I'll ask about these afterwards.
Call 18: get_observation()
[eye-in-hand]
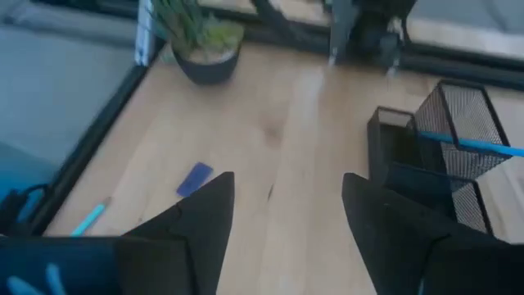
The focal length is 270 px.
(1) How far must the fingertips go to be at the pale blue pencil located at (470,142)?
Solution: The gap is 27.9 cm.
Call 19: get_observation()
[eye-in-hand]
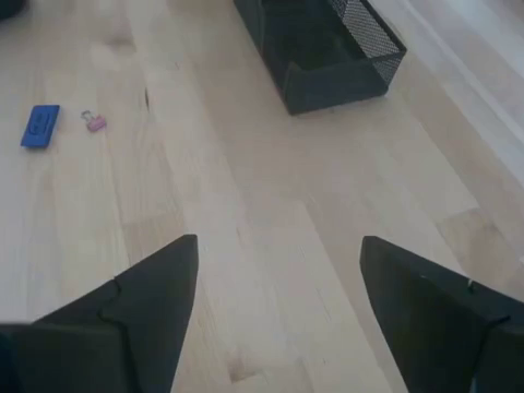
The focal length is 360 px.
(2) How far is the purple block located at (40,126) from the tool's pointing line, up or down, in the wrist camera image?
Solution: That's 0.4 cm up, gripper frame.
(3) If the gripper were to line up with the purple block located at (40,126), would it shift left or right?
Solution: Confirmed: left.
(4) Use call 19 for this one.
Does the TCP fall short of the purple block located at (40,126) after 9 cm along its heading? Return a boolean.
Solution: true
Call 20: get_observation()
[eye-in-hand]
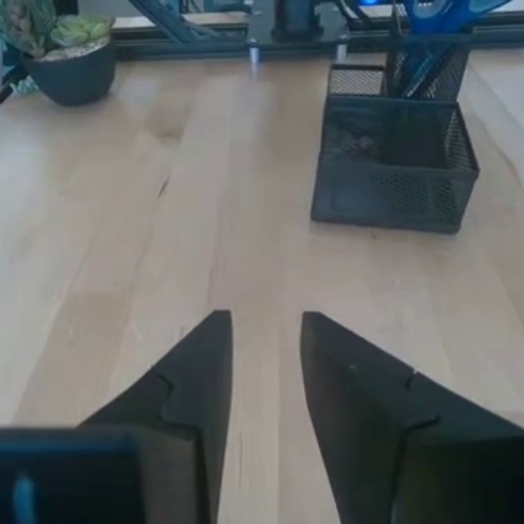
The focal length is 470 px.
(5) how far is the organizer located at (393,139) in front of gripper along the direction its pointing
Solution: Close to 31.1 cm.
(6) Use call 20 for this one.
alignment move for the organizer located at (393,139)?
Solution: 13.0 cm right and 1.2 cm up, roughly.
